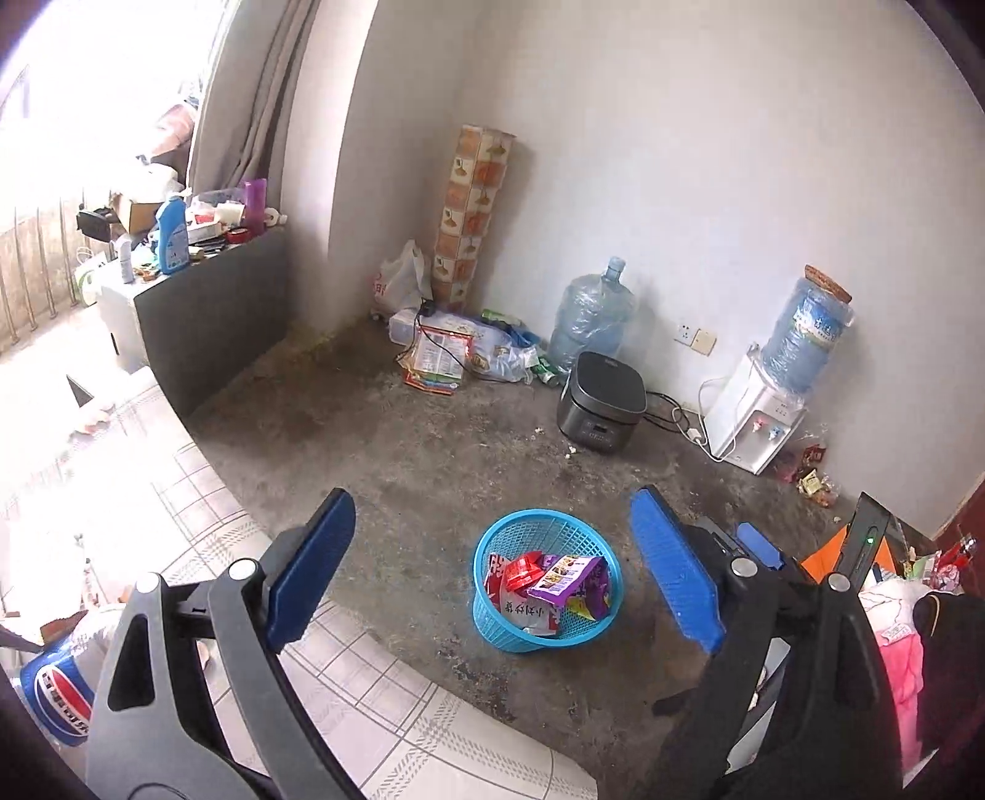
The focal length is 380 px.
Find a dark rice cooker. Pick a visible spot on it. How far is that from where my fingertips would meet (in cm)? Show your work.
Where the fingertips would meet: at (494, 490), depth ~ 13.1 cm
Dark rice cooker: at (600, 400), depth ~ 102.1 cm
Ahead = object depth - fingertip depth = 102.1 - 13.1 = 89.0 cm
Right of the fingertips ~ 29.0 cm
Down from the fingertips ~ -1.1 cm
Distance = sqrt(ahead**2 + right**2 + down**2) = sqrt(89.0**2 + 29.0**2 + (-1.1)**2) = 93.6 cm
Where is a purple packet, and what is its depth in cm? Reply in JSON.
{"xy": [564, 575], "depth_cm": 53.7}
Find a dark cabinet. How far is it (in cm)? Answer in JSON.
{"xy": [209, 325], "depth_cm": 80.4}
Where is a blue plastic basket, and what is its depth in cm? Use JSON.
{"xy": [510, 535], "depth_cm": 64.7}
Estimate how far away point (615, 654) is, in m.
0.633
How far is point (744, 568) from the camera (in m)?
0.070
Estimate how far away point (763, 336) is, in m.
1.229
